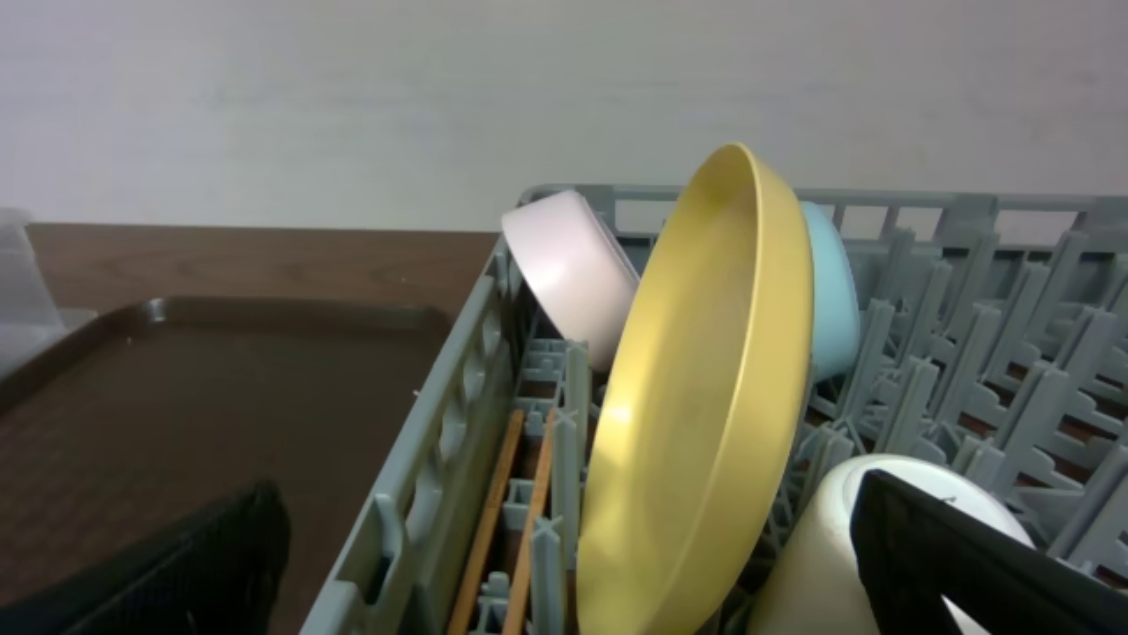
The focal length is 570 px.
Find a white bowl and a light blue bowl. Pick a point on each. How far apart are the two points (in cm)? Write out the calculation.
White bowl: pixel (582, 276), depth: about 31.2 cm
Light blue bowl: pixel (836, 337), depth: about 29.3 cm
Gap across the image: about 13.4 cm
Depth gap = 31.2 - 29.3 = 1.9 cm
Distance = sqrt(gap across the image^2 + depth gap^2) = sqrt(13.4^2 + 1.9^2) = 13.5 cm
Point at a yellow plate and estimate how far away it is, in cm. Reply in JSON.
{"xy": [707, 385], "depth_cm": 24.2}
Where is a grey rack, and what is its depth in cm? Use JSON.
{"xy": [980, 390], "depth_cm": 34.5}
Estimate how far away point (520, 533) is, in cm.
28.7
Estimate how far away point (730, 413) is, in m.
0.125
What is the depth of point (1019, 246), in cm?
43.5
